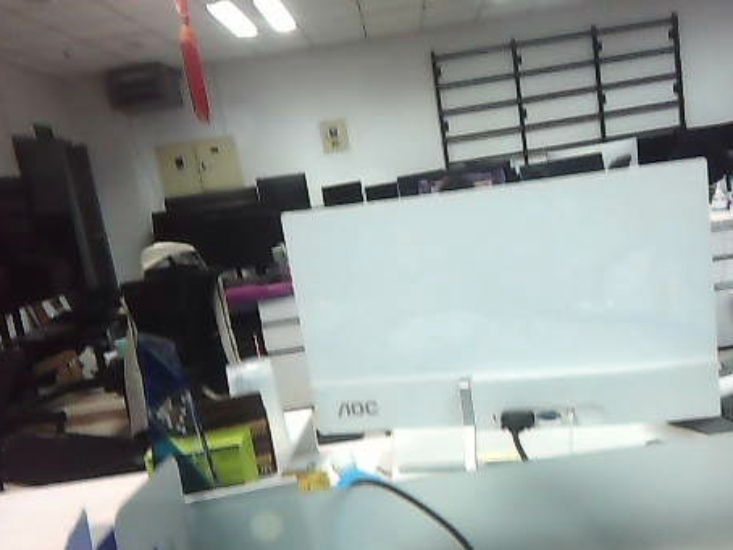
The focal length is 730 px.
[request] When you look at this photo, can you tell me which of the two, point (344, 495) or point (717, 270), is positioned farther away from the camera that took it? Tell me briefly.
[reply] Point (717, 270) is further.
[request] When you look at this photo, can you tell me which of the two, point (586, 60) or point (58, 310), is positioned farther away from the camera that took it? Tell me briefly.
[reply] Point (586, 60) is further.
[request] When you look at this photo, can you tell me which of the two, point (39, 339) or point (454, 94), is positioned farther away from the camera that took it? Tell me briefly.
[reply] Point (454, 94) is further.
[request] How much distance separates the camera from point (113, 78)? Tell me briefly.
[reply] Point (113, 78) sits about 22.0 ft away.
